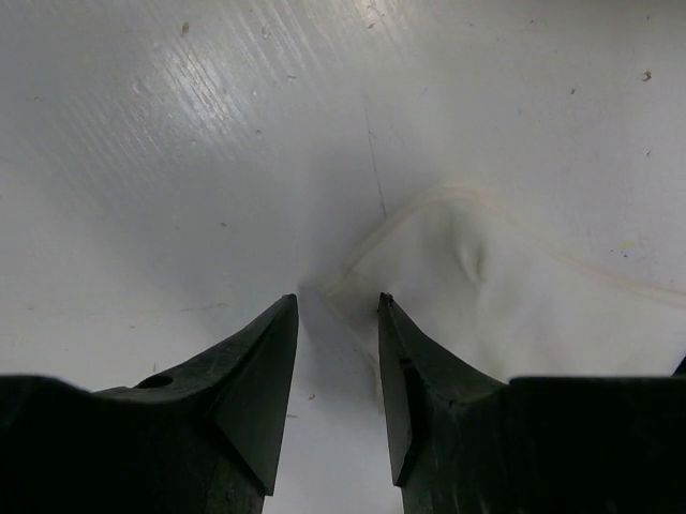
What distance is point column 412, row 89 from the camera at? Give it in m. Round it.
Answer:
0.13 metres
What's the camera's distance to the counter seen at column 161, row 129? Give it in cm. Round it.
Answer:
13 centimetres
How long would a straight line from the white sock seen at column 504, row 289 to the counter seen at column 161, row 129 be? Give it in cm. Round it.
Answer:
13 centimetres
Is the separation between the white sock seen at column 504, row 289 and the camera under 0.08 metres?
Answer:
No
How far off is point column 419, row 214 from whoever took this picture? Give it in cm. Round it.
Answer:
15 centimetres
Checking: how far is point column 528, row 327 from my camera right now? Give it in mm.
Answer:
164 millimetres
